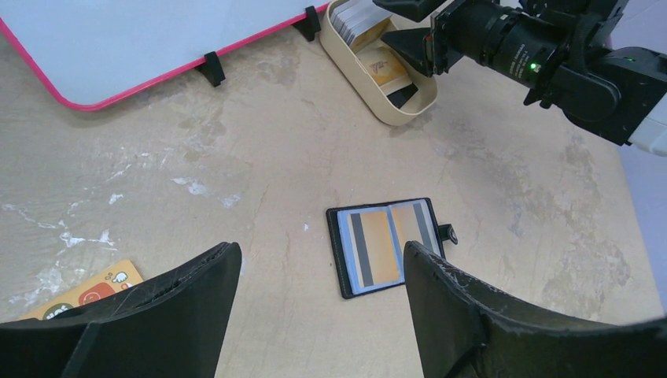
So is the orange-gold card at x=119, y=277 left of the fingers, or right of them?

From what I can see, left.

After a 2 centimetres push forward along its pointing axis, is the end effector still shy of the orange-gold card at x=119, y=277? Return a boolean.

true

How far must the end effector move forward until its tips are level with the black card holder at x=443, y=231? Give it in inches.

7.3 inches forward.

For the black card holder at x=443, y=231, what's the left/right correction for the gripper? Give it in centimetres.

Close to 14.8 centimetres right.

